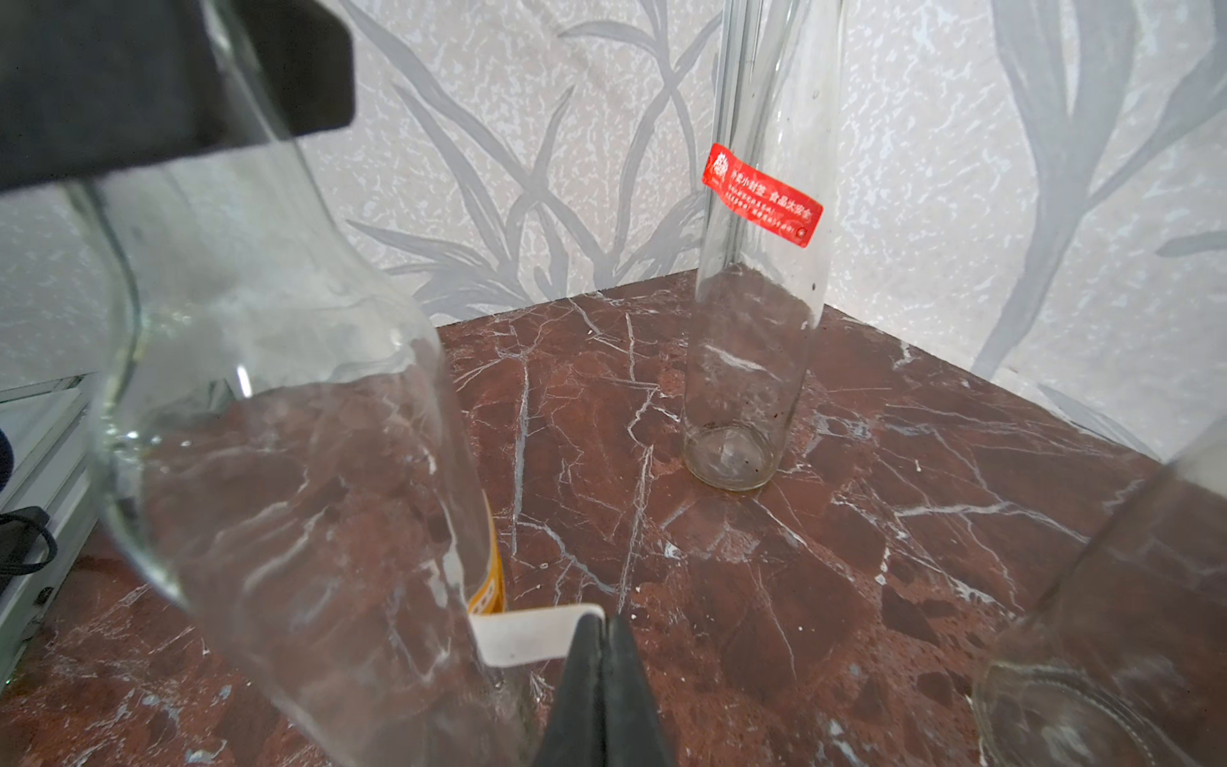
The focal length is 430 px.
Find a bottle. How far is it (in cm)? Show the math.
Location: (769, 174)
Endpoints: (702, 237), (828, 249)
Apparent size = sqrt((828 - 702)^2 + (249 - 237)^2) = 127 px
Actual size: about 6.5 cm
Distance from the camera = focal length * actual size / apparent size = 430 * 6.5 / 127 = 22.0 cm
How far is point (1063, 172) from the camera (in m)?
0.35
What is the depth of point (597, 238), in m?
0.63
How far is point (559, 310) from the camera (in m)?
0.54
